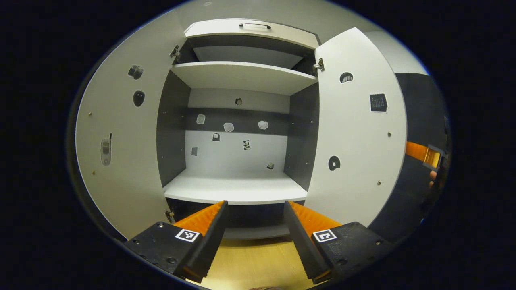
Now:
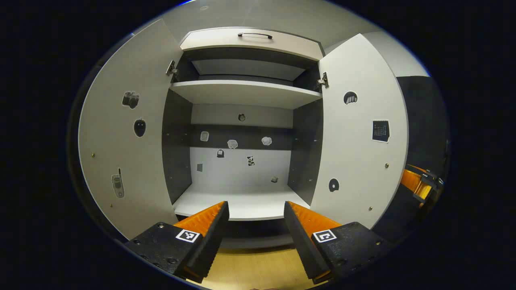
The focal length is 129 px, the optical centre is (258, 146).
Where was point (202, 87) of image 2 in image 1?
[202, 68]
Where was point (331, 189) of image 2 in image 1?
[331, 168]
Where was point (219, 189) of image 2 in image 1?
[213, 174]
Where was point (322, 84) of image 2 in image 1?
[318, 68]
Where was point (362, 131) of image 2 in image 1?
[360, 105]
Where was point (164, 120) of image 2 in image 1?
[162, 98]
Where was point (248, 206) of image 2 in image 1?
[244, 191]
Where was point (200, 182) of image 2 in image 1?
[194, 167]
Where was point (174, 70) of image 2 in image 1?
[177, 53]
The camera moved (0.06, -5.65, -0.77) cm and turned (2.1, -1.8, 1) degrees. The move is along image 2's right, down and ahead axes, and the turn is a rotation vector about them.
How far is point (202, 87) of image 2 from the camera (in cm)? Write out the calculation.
Match in image 1: (202, 68)
Lens distortion: too large to triangulate
Estimated depth: about 31.9 cm
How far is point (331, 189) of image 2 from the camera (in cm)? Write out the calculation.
Match in image 1: (331, 168)
Lens distortion: too large to triangulate
Estimated depth: about 26.9 cm
